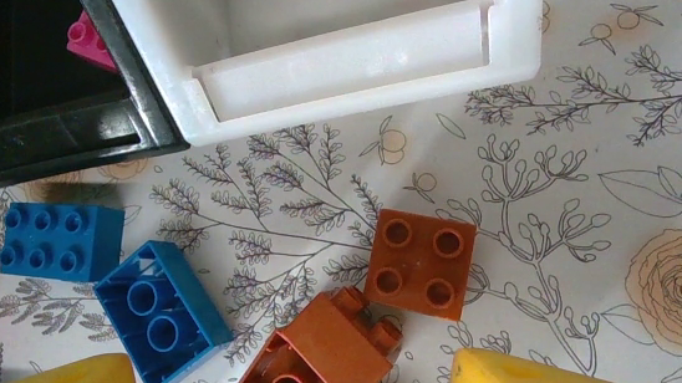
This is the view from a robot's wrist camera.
1. A box must be placed so both the orange lego at 321,362 and the blue lego at 66,241 are to its right in the image. Which one should it sit just beside, the orange lego at 321,362 or the blue lego at 66,241?
the blue lego
2. If the image were wrongly displayed as its mirror image, which way would one look from the blue lego at 66,241 to find the orange lego at 321,362, right or left?
left
3. Counting everything to the gripper's left as seen by the camera, is the orange-brown lego at 421,260 one of the things counted?
no
